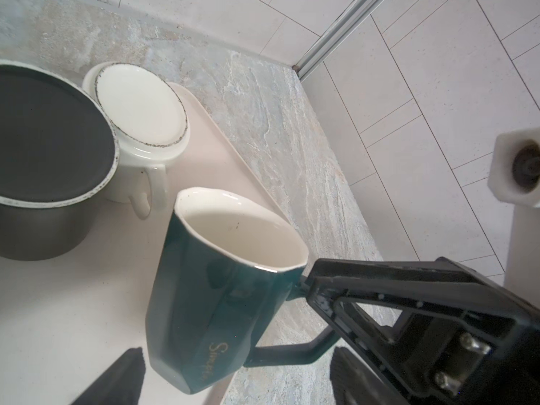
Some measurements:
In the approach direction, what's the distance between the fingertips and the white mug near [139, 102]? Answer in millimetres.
143
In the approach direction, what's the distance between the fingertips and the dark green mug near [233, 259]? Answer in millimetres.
28
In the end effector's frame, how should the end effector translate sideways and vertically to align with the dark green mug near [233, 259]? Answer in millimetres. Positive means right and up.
(-1, 24)
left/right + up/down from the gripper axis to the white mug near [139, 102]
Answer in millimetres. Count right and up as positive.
(-72, 80)
